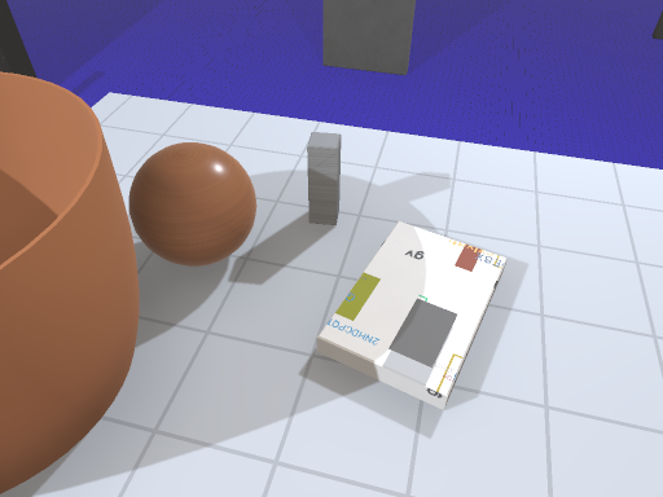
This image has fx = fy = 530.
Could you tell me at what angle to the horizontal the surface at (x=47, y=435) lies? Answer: 77 deg
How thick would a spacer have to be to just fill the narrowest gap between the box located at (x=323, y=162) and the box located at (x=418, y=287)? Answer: 36 mm
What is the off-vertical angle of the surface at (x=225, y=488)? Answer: 90 deg
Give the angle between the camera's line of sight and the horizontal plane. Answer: 43 deg
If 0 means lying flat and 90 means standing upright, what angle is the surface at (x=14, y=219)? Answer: 77 deg
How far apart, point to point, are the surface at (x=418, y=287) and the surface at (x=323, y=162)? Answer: 88 mm
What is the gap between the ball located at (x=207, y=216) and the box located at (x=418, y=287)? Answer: 63 mm
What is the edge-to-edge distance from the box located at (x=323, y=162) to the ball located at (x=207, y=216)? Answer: 32 mm
